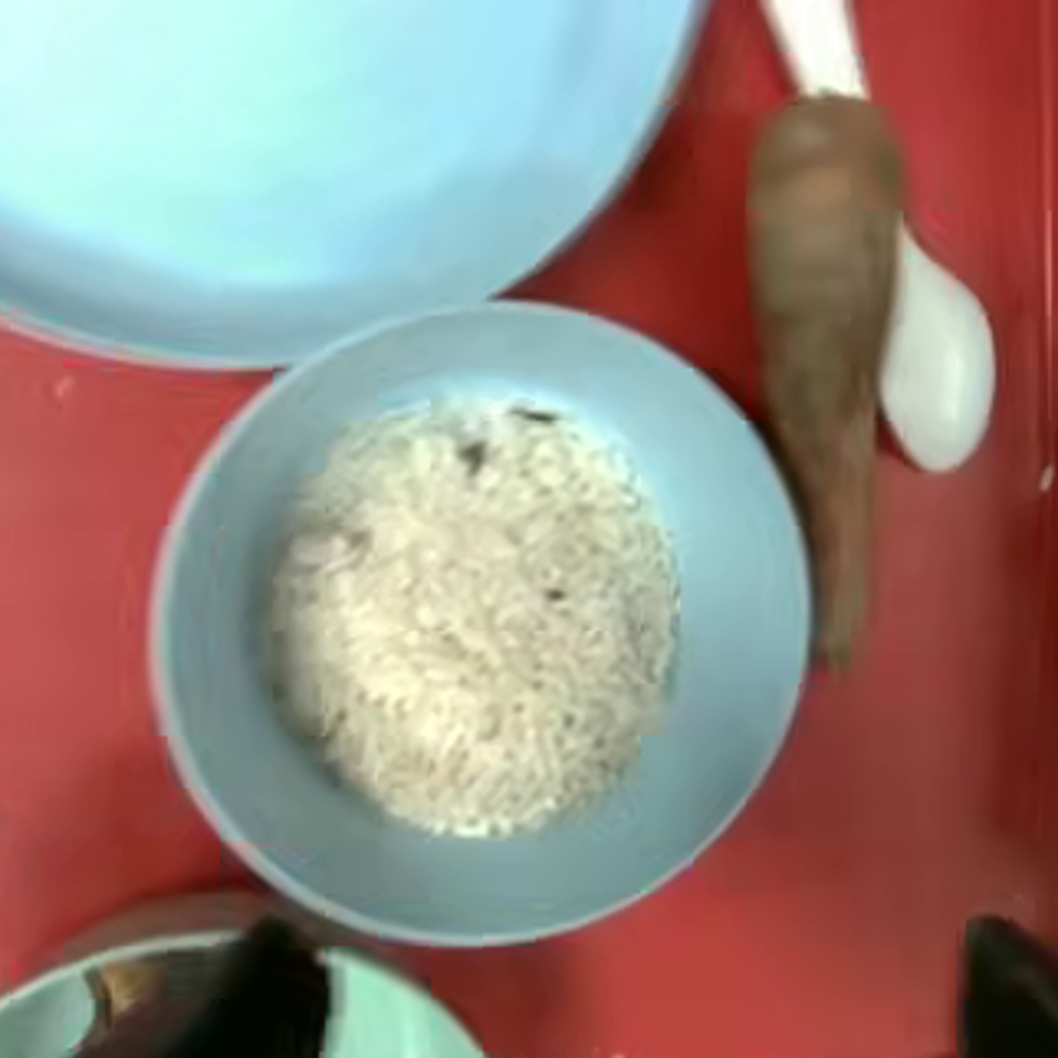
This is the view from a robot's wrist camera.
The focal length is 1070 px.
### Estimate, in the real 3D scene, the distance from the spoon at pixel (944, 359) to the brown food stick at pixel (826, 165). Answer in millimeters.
61

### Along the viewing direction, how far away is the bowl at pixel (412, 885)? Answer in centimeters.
20.9

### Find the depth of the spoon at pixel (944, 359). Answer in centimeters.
25.1

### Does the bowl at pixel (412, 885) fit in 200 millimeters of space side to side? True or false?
true

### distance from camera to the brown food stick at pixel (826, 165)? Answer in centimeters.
21.0

